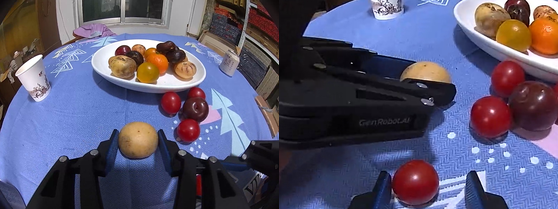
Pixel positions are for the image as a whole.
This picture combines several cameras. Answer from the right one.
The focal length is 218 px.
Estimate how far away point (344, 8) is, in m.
0.386
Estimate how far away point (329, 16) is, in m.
0.364
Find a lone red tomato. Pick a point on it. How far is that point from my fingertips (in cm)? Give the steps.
Where the fingertips would meet: at (431, 181), depth ≈ 12.9 cm
Lone red tomato: at (415, 181), depth ≈ 11.7 cm
Forward = object depth − fingertip depth = 11.7 − 12.9 = -1.2 cm
Right of the fingertips ≈ -0.9 cm
Down from the fingertips ≈ -0.3 cm
Total distance = √(forward² + right² + down²) = √((-1.2)² + (-0.9)² + (-0.3)²) = 1.5 cm
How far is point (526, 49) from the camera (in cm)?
20.3
